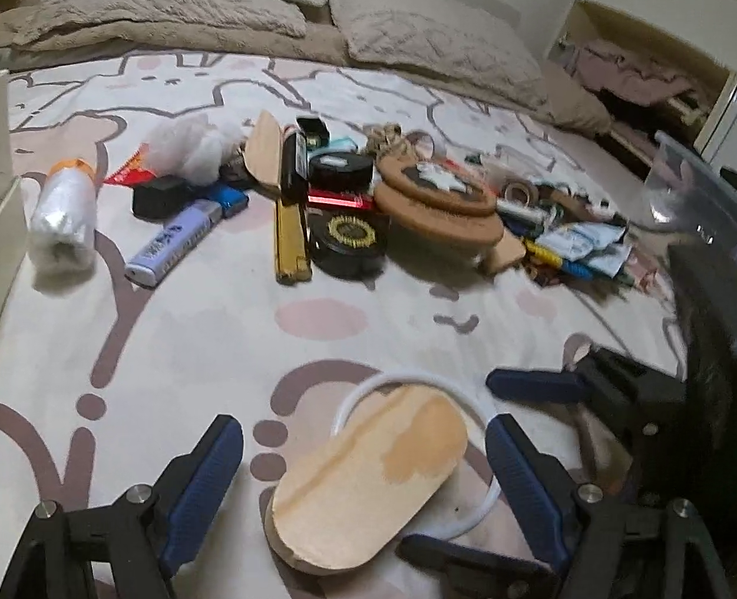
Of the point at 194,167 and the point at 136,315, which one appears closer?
the point at 136,315

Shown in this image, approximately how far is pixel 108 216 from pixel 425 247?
0.223m

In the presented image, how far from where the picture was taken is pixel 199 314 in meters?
0.163

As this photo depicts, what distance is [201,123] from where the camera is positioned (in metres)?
0.206

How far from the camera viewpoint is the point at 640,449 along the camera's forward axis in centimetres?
11.9

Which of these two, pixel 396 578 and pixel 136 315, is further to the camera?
pixel 136 315

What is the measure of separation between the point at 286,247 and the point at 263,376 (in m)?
0.085

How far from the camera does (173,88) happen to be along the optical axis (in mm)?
382

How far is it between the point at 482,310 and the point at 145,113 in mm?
409

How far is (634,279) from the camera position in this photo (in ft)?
1.020

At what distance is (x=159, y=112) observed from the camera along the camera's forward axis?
325 millimetres

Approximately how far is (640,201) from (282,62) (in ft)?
2.236

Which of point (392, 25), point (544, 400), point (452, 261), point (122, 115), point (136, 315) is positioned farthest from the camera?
point (392, 25)

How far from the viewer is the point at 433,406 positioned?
0.133 metres

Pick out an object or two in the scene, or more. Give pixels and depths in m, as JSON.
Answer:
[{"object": "oval pale wooden block", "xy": [371, 485], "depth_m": 0.104}]

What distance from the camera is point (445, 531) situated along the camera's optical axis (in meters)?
0.120

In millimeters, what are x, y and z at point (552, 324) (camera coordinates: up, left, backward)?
(-17, -136, -242)

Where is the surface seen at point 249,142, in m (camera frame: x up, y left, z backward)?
(0.130, 0.096, -0.265)
